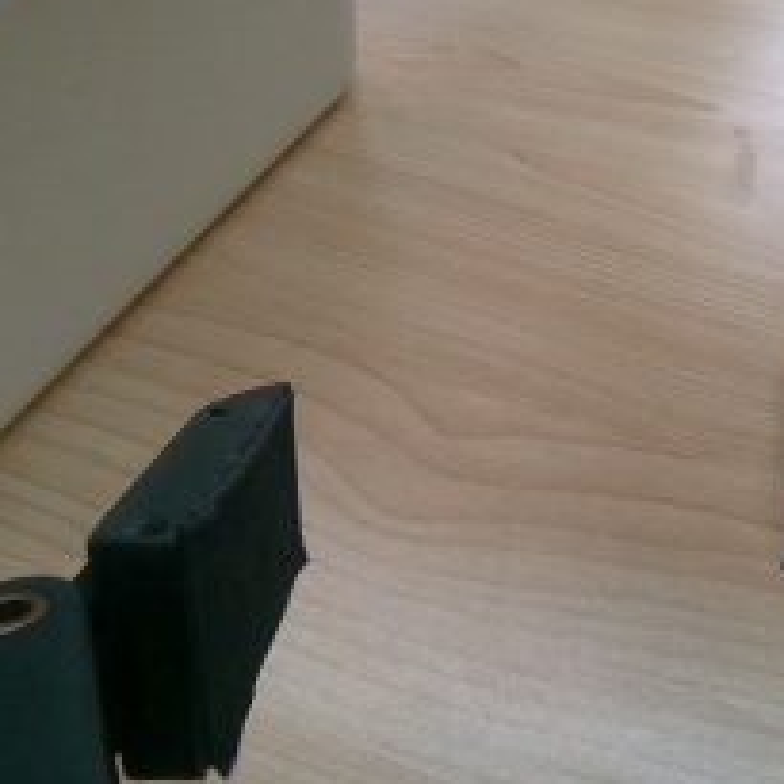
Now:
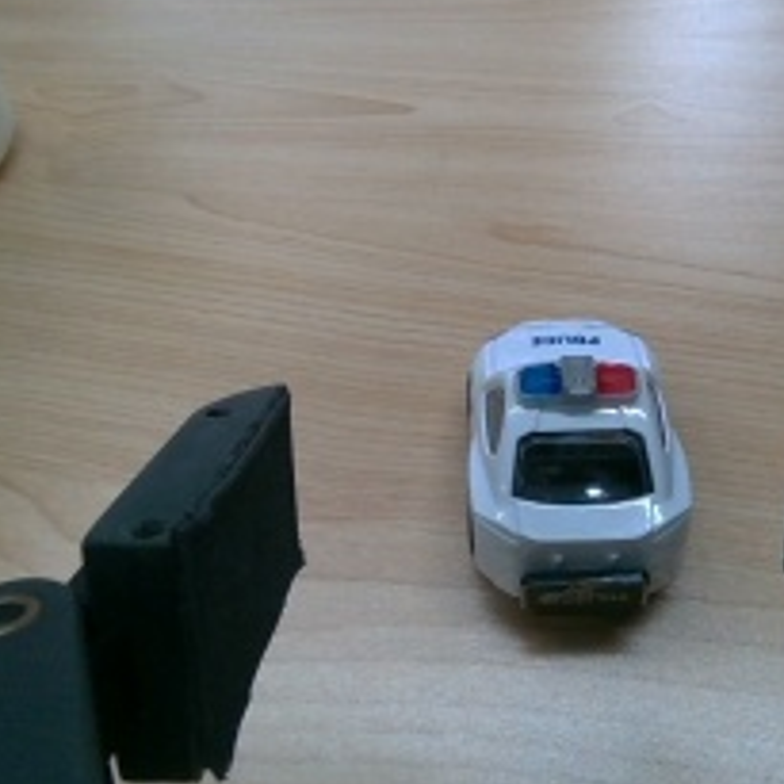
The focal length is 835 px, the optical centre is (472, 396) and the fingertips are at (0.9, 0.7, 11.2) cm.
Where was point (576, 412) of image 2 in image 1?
out of view
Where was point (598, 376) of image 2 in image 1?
out of view
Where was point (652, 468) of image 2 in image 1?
out of view
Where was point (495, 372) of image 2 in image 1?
out of view
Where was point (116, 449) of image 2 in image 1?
[476, 363]
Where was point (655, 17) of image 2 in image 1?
out of view
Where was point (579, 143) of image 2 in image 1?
out of view
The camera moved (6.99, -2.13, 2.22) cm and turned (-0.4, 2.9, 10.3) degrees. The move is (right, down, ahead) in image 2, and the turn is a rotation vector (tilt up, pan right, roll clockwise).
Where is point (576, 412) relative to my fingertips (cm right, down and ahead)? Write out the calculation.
Match in image 1: out of view, so can't triangulate
Depth by eye ≈ 14.7 cm
Right of the camera = (x − centre x) × depth / focal length = (576 − 472) × 14.7 / 835 = 1.8 cm
Down from the camera = (y − centre y) × depth / focal length = (412 − 396) × 14.7 / 835 = 0.3 cm
Offset = (right, down, depth) − fingertips = (1.8, 0.3, 14.7) − (0.9, 0.7, 11.2) = (0.9, -0.4, 3.5) cm
Between the fingers? no
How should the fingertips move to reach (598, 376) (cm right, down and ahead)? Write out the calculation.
Match in image 1: out of view, so can't triangulate
Depth by eye ≈ 14.6 cm
Right of the camera = (x − centre x) × depth / focal length = (598 − 472) × 14.6 / 835 = 2.2 cm
Down from the camera = (y − centre y) × depth / focal length = (376 − 396) × 14.6 / 835 = -0.3 cm
Offset = (right, down, depth) − fingertips = (2.2, -0.3, 14.6) − (0.9, 0.7, 11.2) = (1.3, -1.0, 3.4) cm
Between the fingers? no
